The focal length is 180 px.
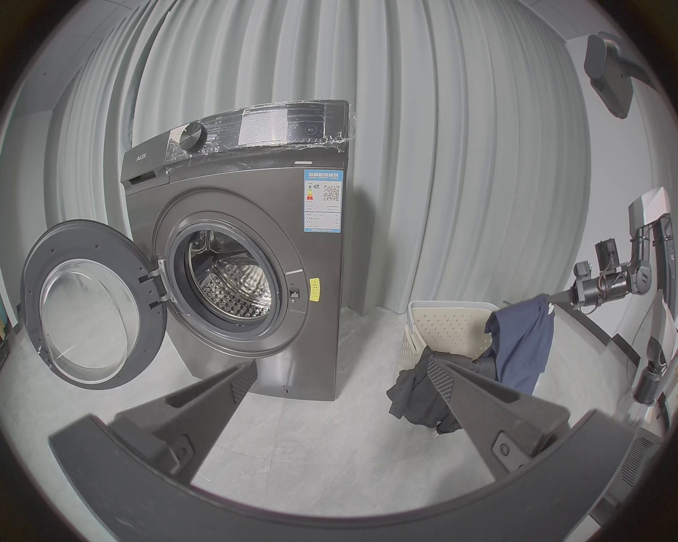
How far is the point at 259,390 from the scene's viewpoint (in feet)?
1.860

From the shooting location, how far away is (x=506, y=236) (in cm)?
94.5

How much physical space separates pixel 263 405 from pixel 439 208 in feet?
3.984

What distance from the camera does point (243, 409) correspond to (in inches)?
20.60

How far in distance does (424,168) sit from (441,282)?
0.709 metres

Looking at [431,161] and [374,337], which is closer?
[431,161]

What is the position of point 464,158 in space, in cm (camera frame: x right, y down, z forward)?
(65.1, -57.7, 74.0)

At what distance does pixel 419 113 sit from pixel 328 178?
0.819 metres

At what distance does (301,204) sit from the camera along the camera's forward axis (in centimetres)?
31.7

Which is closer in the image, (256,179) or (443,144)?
(256,179)

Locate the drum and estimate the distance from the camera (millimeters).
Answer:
[229,279], 700 millimeters

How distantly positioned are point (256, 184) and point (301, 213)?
0.332ft

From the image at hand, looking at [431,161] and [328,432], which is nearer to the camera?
[328,432]

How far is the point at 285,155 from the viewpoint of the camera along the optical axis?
279mm

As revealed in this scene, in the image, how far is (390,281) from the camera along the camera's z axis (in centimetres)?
107.9

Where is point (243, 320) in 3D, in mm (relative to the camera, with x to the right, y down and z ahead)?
(-296, 157, 525)

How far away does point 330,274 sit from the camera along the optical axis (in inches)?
14.70

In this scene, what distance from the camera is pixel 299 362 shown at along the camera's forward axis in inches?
19.24
